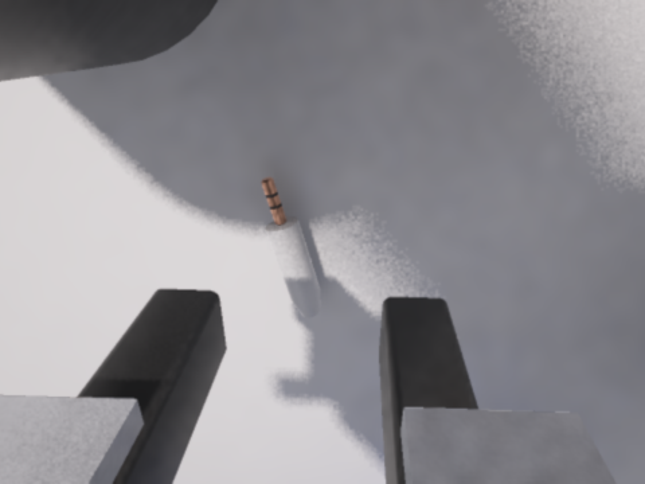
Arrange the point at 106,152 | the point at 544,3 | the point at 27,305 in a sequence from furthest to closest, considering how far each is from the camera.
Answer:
the point at 27,305 > the point at 106,152 > the point at 544,3

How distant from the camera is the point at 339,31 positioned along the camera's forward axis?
0.352ft

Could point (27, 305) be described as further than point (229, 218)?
Yes

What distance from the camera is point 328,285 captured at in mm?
140

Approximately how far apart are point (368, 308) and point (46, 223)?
0.339ft

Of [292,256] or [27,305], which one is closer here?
[292,256]

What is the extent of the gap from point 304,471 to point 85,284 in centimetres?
11.3

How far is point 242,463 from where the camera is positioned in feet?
0.599

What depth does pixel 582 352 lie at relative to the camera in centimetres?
14.4

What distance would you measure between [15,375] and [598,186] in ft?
0.688

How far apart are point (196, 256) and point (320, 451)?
0.317ft

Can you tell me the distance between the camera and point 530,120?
11.2 cm

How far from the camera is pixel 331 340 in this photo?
0.150 metres

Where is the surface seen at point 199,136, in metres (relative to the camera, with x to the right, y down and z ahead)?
(-0.034, -0.029, 0.122)

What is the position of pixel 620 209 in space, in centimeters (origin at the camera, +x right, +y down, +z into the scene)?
(8.8, -1.0, 12.0)

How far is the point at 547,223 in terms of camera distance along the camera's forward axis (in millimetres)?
124

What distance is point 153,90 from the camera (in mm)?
118

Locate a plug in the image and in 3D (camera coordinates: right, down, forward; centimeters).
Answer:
(292, 256), at (-0.8, 0.4, 12.6)
